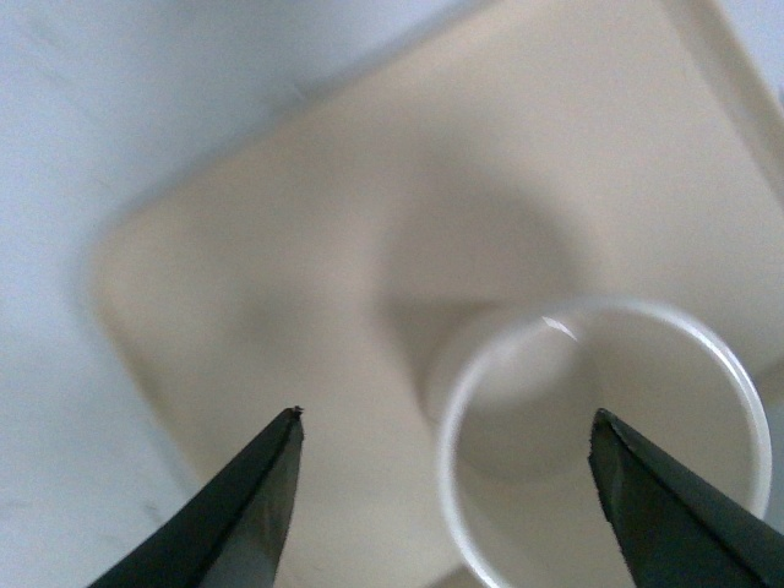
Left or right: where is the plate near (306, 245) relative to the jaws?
left
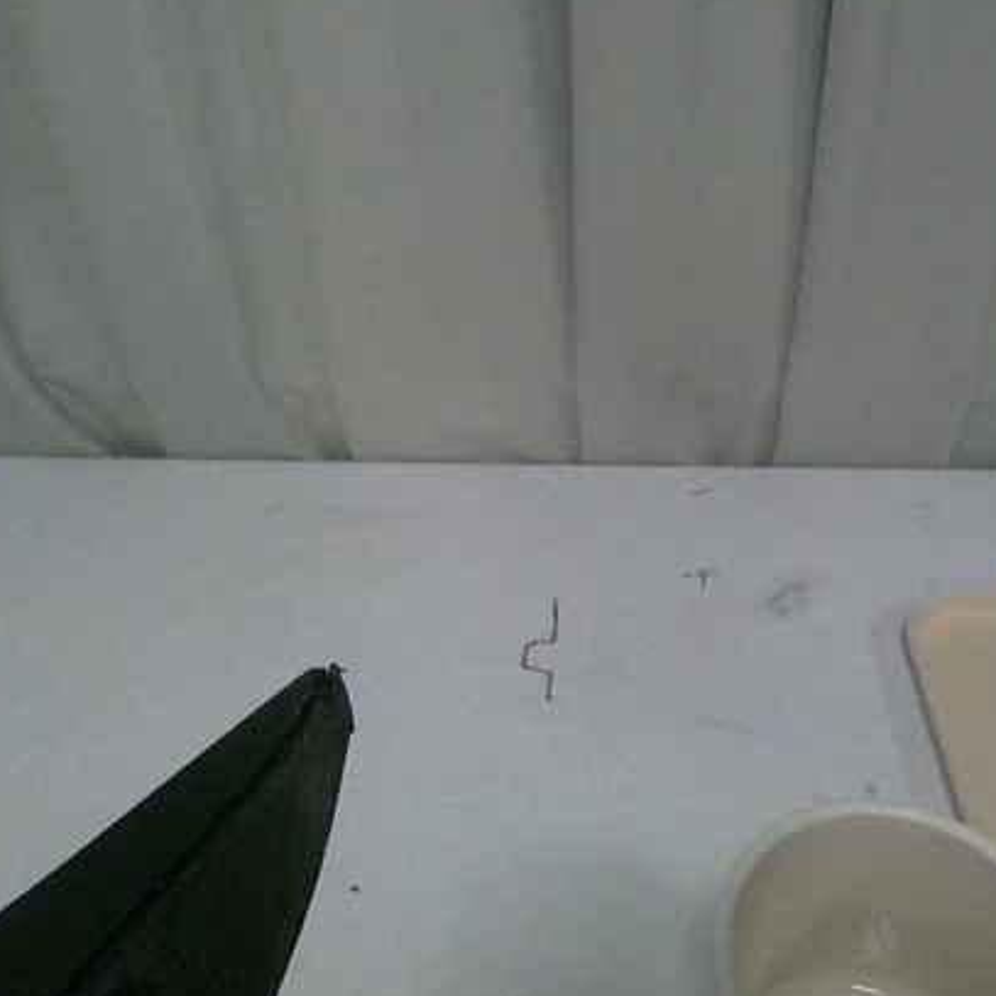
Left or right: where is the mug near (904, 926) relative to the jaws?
right
